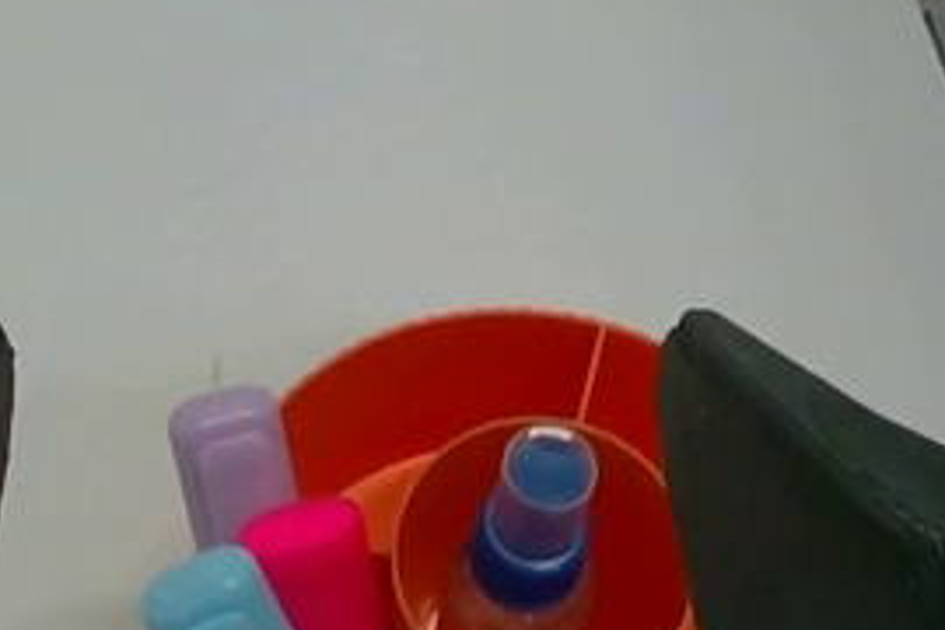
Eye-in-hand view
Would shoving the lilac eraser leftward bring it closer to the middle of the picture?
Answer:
no
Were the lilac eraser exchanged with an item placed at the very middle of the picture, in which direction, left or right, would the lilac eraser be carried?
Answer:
right
